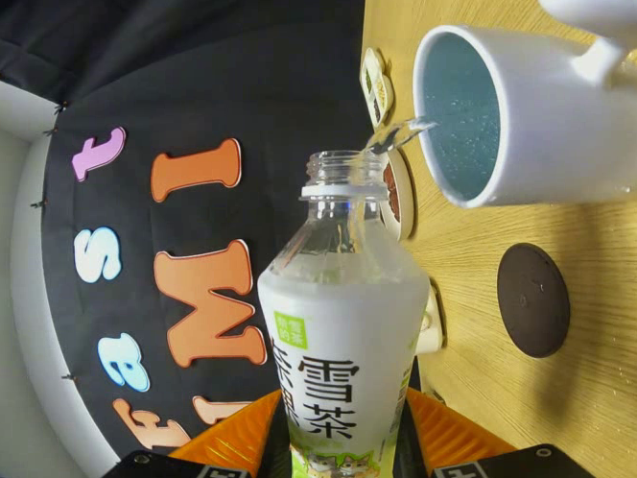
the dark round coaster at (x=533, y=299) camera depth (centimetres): 18.1
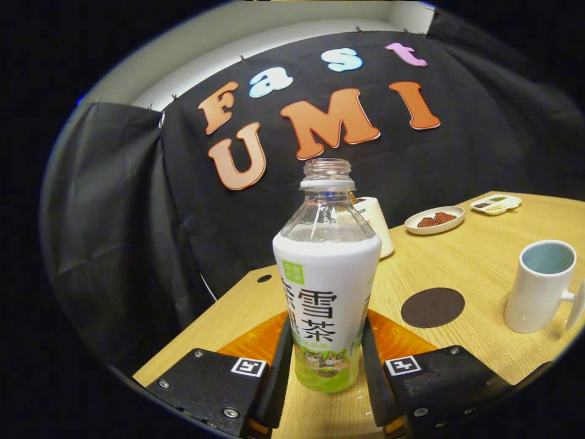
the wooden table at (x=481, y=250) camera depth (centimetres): 24.2
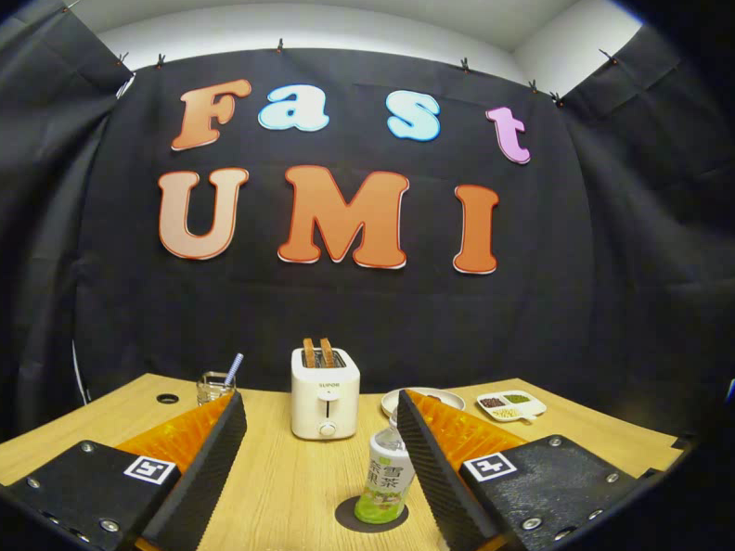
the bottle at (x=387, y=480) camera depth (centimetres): 23.9
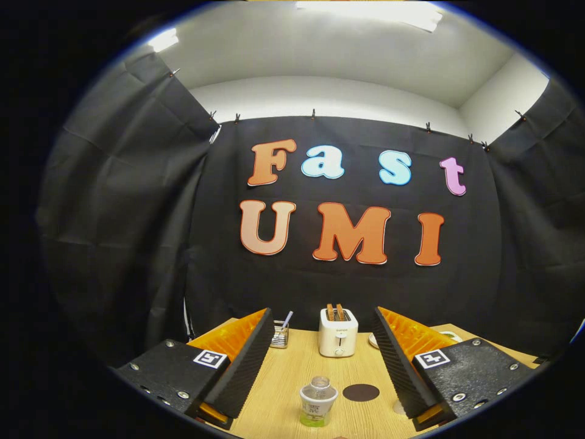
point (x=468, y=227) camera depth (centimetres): 77.9
